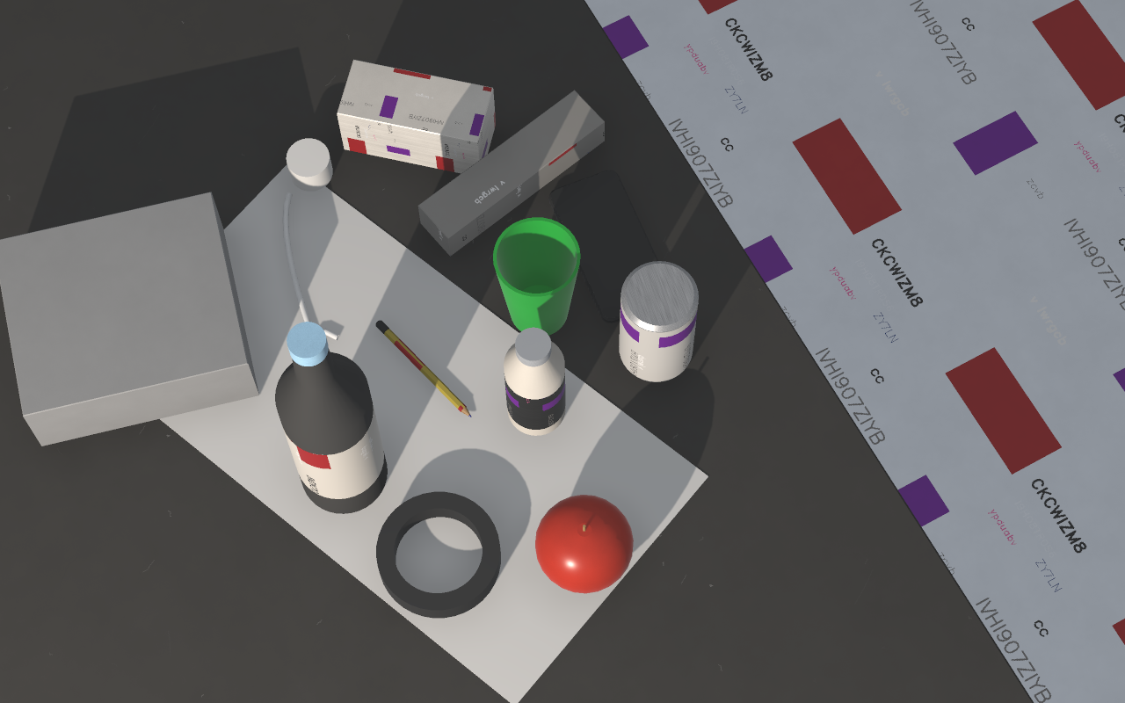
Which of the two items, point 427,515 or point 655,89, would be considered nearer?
point 427,515

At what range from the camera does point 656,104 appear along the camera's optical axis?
3.01m

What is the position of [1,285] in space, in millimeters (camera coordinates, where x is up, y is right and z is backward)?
(58, -490, -2028)

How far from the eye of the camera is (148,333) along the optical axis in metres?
2.01

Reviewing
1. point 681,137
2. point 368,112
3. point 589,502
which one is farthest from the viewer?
point 681,137

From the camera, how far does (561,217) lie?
2.12 metres

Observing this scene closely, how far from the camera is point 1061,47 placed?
119.54 inches

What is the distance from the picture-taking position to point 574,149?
2.13 metres

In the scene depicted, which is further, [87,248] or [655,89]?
[655,89]

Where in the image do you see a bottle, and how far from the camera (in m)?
[330,423], 1.842 m

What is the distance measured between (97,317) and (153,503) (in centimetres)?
16.9

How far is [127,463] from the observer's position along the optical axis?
2.04 metres

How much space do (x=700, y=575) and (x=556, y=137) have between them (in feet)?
1.39

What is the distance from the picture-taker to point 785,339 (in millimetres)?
2085

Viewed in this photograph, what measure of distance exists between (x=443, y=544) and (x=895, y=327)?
1.03 meters

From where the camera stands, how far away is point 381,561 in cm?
198.3

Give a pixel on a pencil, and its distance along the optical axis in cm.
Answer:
[422,367], 206.9 cm

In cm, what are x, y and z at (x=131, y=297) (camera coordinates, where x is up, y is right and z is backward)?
(4.7, -37.5, -202.3)

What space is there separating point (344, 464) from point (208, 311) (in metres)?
0.21
